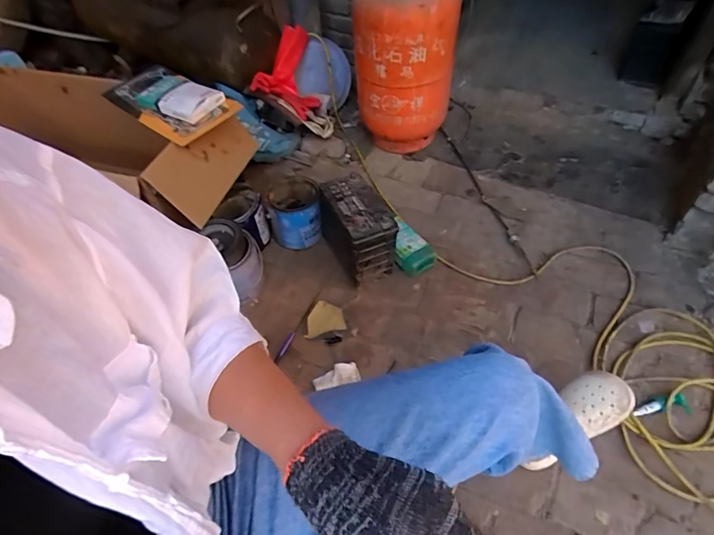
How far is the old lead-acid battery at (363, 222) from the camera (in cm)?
114.8
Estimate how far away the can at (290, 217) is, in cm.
123.8
